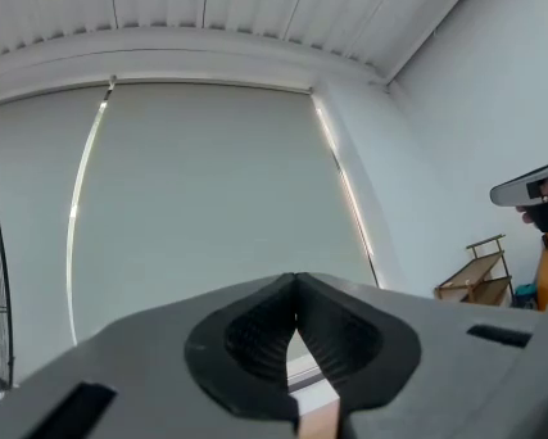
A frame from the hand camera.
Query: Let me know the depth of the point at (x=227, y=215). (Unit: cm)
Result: 106.5 centimeters
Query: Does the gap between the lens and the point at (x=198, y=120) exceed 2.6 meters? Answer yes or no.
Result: no
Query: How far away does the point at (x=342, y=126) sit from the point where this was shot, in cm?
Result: 130.7 centimeters
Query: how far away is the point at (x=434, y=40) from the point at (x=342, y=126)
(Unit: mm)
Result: 1548 millimeters
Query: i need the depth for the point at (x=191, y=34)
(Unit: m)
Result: 1.014 meters
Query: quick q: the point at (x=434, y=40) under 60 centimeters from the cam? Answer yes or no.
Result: no
